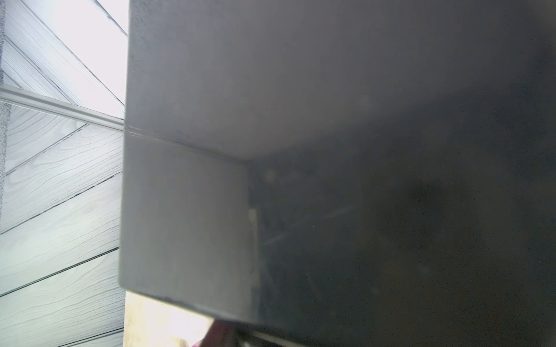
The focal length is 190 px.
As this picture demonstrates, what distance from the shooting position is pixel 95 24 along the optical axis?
1.031 feet

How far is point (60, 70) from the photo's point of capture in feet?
1.350

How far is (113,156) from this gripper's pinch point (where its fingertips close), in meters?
0.694

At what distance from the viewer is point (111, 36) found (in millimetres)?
336

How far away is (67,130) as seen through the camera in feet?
1.671

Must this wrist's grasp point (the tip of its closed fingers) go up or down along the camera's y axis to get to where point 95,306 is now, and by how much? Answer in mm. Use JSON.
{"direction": "down", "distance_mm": 265}

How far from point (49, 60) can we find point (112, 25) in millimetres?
195

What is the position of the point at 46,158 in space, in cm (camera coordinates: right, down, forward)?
(-56.4, -5.7, 48.0)

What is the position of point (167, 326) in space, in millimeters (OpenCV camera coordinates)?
(-222, 280, 405)

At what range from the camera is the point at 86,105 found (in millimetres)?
538

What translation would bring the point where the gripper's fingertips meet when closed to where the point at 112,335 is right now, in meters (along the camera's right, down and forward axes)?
(-0.465, 0.356, 0.459)

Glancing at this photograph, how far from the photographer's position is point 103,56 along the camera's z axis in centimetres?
37.9

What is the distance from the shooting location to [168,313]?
0.408 m

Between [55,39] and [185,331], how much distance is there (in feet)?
1.785

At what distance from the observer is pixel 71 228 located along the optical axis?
19.94 inches

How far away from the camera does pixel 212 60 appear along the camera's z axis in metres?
0.071

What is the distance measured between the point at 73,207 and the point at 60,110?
23.8 cm

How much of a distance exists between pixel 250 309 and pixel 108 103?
695 mm

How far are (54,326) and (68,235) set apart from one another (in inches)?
7.91

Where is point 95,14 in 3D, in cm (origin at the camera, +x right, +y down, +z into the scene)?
(-27.6, -24.2, 30.0)

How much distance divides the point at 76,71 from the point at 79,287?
495 mm
